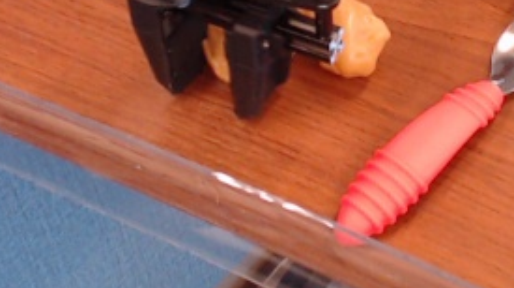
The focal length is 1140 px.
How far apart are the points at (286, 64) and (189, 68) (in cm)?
4.1
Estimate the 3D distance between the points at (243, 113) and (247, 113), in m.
0.002
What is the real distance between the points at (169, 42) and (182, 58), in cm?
1.5
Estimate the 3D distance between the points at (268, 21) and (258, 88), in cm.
3.0
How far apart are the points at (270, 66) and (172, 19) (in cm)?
4.5
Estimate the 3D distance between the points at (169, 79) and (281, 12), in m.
0.064
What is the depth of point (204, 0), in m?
0.410
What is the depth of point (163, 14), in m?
0.415
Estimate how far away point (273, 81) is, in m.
0.435
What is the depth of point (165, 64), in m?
0.429
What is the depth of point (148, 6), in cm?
40.9
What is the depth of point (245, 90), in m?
0.416
